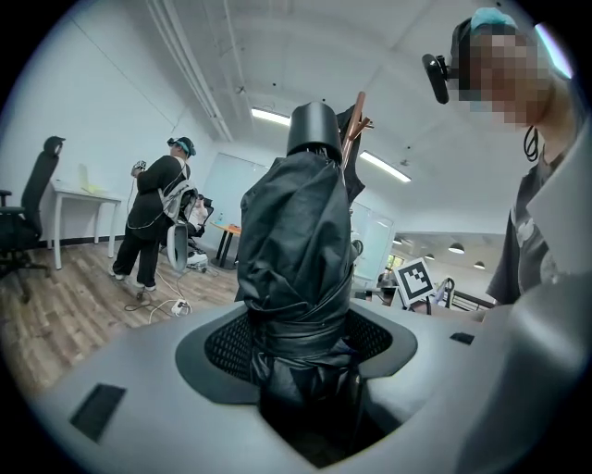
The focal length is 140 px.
**point [387, 120] vs point [379, 185], which is further away**
It's point [379, 185].

**Find the distance between point [397, 213] and point [371, 234]. (in metres) No need to be exact.**
Somewhere around 1.3 metres.

**what is distance of point [371, 234] to the camera
(in metres) No need to be exact.**
The camera is 3.9 metres from point [371, 234].

**If I'm looking through this camera, how far away is point [397, 213] (metres)? No need to be exact.**
Around 4.0 metres.

**Work out how far point [189, 125] is from the camera's viewpoint. (in metres) No need to be exact.**
2.0 metres, roughly.

**Work out which of point [249, 140] and point [245, 351] is closer to the camera.**
Point [245, 351].

**Find the real distance, not the image one, between point [379, 185] and point [245, 351]. (in metres) No need to be exact.**
My estimate is 4.9 metres.

